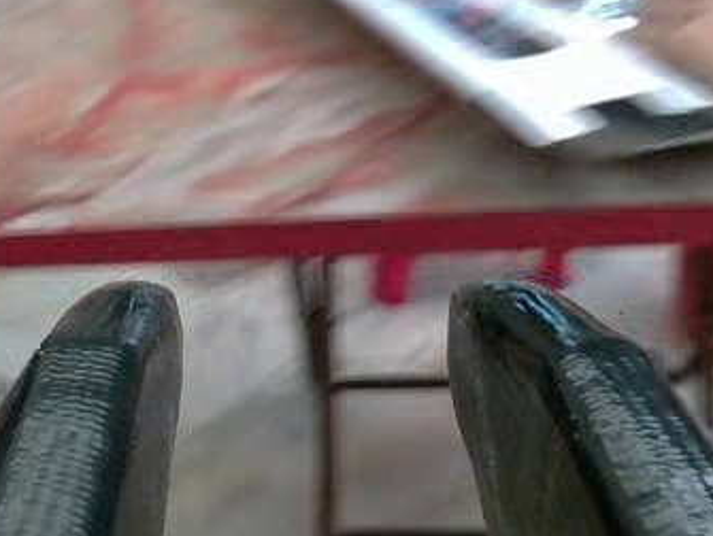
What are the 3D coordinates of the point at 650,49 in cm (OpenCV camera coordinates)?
(13.7, -10.4, 42.7)

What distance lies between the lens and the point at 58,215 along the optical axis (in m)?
0.340

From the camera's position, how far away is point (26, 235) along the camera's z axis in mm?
333

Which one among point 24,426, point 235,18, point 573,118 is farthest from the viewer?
point 235,18

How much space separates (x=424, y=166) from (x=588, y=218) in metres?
0.066

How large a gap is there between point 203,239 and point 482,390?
0.250 metres

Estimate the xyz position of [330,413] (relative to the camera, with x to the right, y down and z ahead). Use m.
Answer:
(-0.029, 0.151, 0.915)

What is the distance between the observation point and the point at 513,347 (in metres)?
0.082

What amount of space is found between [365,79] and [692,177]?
16.5cm

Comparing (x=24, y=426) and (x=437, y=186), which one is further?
(x=437, y=186)

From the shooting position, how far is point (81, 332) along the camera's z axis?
73 mm

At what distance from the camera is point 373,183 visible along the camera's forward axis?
0.342 meters

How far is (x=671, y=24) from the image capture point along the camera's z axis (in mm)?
457

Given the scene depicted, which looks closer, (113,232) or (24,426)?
(24,426)

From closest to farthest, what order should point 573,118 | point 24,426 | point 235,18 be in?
point 24,426
point 573,118
point 235,18

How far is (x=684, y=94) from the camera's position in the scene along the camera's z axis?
310 millimetres

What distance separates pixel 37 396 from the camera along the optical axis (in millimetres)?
65

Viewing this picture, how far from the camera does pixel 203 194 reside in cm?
34.6

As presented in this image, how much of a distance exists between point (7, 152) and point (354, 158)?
0.548 feet

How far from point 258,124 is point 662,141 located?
6.78 inches

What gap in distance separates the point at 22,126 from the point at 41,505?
401 millimetres

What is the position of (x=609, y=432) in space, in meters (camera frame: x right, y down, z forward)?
(0.018, 0.012, 0.067)
